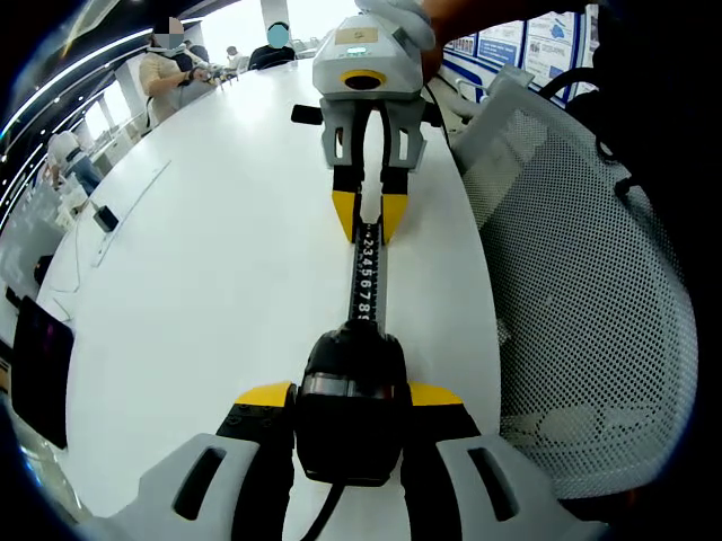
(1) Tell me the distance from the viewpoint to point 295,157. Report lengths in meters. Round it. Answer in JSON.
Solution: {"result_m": 0.32}
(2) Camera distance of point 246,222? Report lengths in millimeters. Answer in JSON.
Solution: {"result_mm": 252}
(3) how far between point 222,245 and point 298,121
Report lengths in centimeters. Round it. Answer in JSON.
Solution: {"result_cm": 16}
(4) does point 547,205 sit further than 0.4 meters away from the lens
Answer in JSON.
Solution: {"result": false}
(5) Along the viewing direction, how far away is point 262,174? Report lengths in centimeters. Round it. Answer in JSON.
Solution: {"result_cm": 30}
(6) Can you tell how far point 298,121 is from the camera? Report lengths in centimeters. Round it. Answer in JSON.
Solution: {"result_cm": 21}
